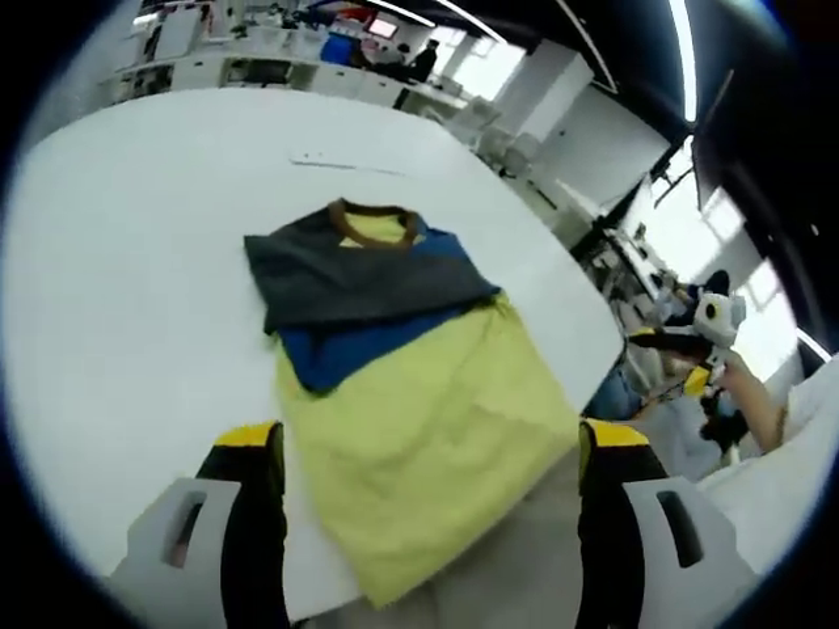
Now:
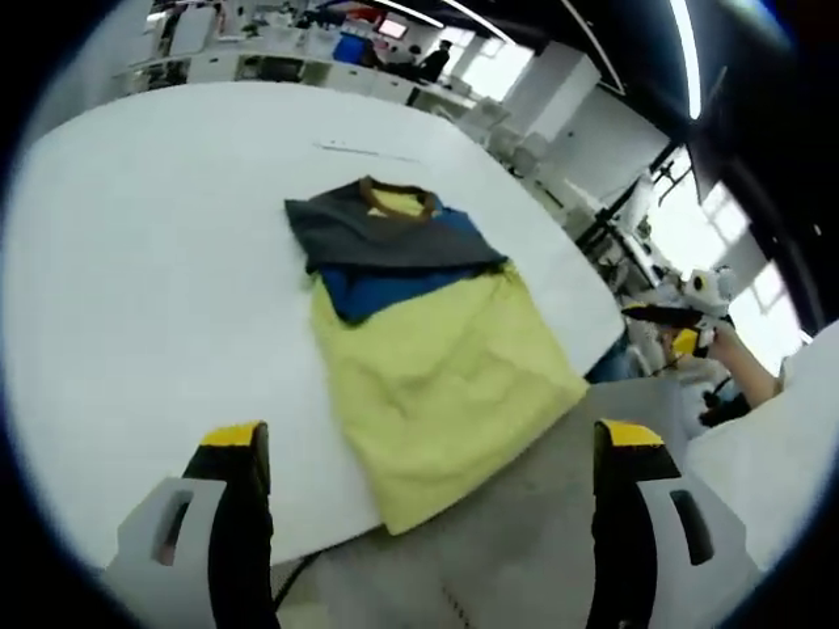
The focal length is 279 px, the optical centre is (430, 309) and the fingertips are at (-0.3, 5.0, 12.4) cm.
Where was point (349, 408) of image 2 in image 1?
[321, 493]
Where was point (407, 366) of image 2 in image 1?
[383, 441]
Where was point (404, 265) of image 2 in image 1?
[380, 314]
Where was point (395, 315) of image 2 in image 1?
[370, 376]
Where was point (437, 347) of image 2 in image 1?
[418, 410]
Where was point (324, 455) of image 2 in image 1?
[300, 536]
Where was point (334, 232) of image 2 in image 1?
[297, 281]
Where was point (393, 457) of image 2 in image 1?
[372, 541]
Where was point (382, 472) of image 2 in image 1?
[359, 555]
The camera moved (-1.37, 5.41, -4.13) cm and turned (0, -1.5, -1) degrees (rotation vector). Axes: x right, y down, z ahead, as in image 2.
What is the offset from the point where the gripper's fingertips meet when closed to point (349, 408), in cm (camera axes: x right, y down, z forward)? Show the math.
Match in image 1: (321, 493)
Lens distortion: too large to triangulate
Depth ≈ 19.9 cm
Right of the camera ≈ -6.2 cm
Down from the camera ≈ 7.6 cm
Offset = (right, down, depth) - fingertips = (-6.2, 7.6, 19.9) - (-0.3, 5.0, 12.4) = (-5.9, 2.6, 7.5) cm
Between the fingers? no
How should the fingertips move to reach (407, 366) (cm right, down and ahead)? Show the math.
Match in image 1: (383, 441)
Lens distortion: too large to triangulate
Depth ≈ 24.3 cm
Right of the camera = (x - centre x) × depth / focal length = (407 - 430) × 24.3 / 279 = -2.0 cm
Down from the camera = (y - centre y) × depth / focal length = (366 - 309) × 24.3 / 279 = 5.0 cm
Offset = (right, down, depth) - fingertips = (-2.0, 5.0, 24.3) - (-0.3, 5.0, 12.4) = (-1.7, 0.0, 11.9) cm
Between the fingers? no
